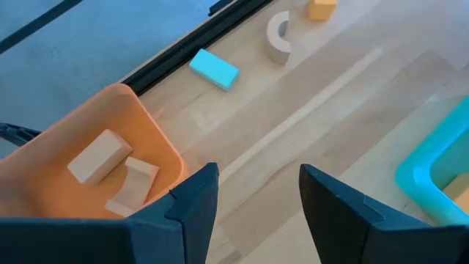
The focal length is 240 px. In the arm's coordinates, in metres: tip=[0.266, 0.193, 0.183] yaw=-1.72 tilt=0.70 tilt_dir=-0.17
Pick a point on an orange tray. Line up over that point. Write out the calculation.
Orange tray: pixel (88, 147)
Going straight down, the gripper lands at: (243, 204)
Error right in the picture ≈ -0.179 m
Error up in the picture ≈ 0.062 m
Picture right, in the arm's axes = (cos(yaw), sin(yaw)) = (cos(-1.72), sin(-1.72)) = (-0.149, -0.989)
Picture up, in the arm's axes = (-sin(yaw), cos(yaw)) = (0.989, -0.149)
Move = error right * picture right + error up * picture up = -0.179 * (-0.149, -0.989) + 0.062 * (0.989, -0.149) = (0.088, 0.168) m
Target = tip + move = (0.266, 0.193) + (0.088, 0.168) = (0.354, 0.361) m
Distance to move = sqrt(0.088^2 + 0.168^2) = 0.190 m
Lined up to begin with (within 0.02 m)? 0.190 >= 0.02, so no
